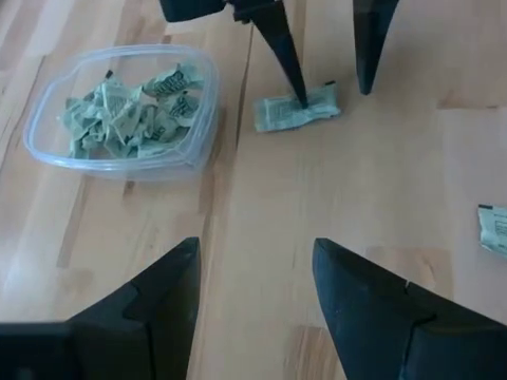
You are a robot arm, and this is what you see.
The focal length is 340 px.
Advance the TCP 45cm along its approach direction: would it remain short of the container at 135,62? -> no
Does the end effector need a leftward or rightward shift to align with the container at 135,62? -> left
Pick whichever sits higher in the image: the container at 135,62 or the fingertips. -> the container at 135,62
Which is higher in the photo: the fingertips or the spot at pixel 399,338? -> the fingertips
